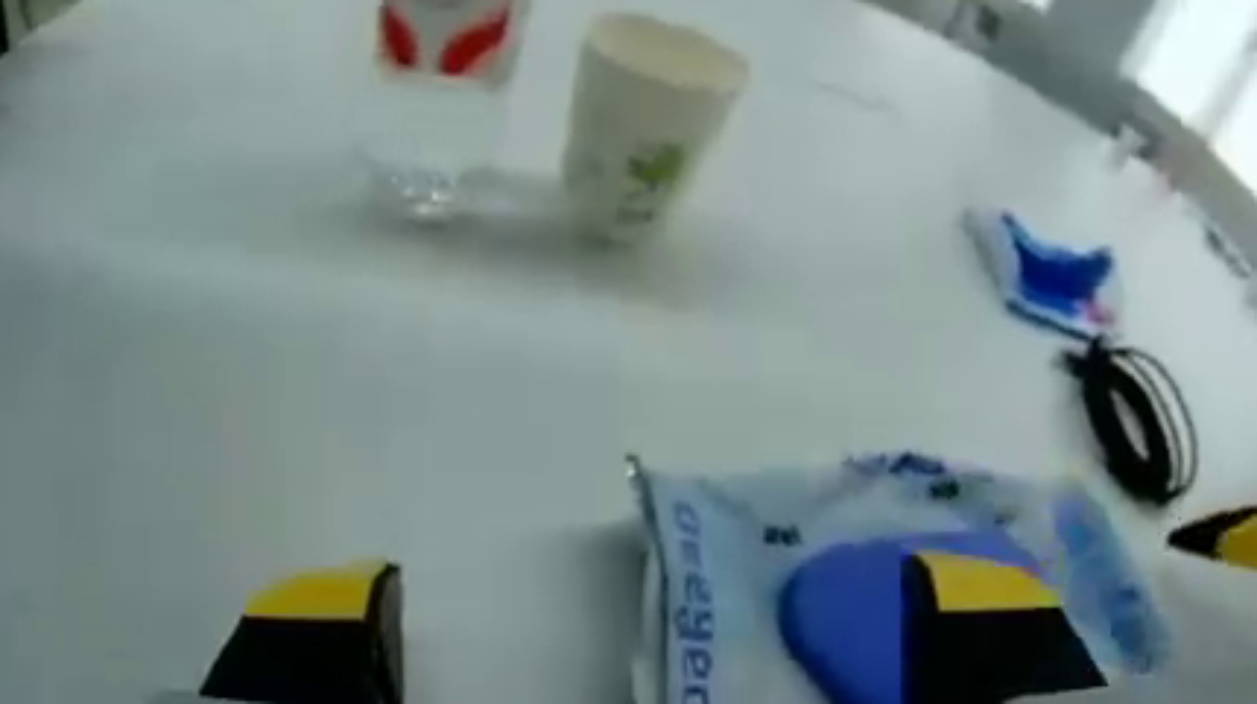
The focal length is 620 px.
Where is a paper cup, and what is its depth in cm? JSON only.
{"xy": [647, 127], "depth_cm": 21.8}
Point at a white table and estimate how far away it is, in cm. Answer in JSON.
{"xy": [165, 404], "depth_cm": 14.7}
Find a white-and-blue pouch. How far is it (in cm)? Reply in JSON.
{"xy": [866, 652], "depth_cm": 14.9}
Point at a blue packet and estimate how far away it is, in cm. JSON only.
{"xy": [1042, 273], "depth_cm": 36.0}
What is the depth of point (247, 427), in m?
0.15
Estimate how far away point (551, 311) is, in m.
0.23
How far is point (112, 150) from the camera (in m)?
0.21
